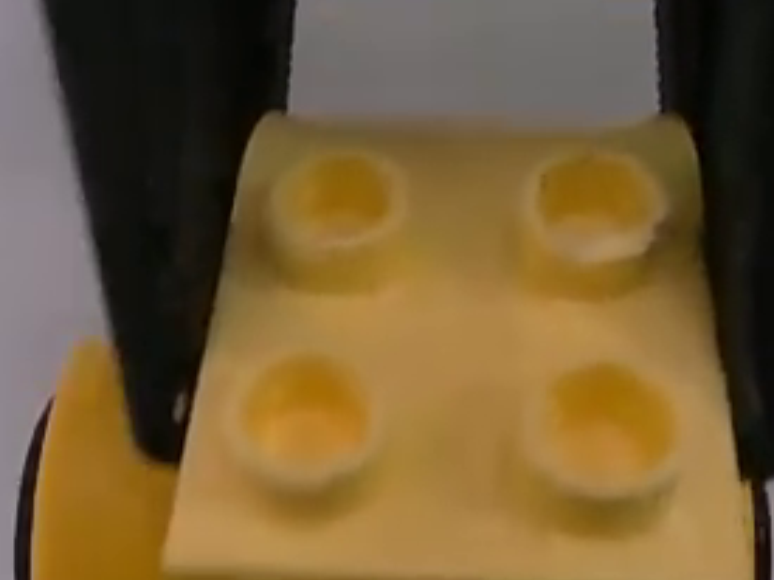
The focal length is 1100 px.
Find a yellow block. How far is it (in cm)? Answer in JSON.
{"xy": [460, 477], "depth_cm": 6.5}
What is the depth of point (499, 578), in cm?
6.1
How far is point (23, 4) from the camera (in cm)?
16.5
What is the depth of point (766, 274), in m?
0.066
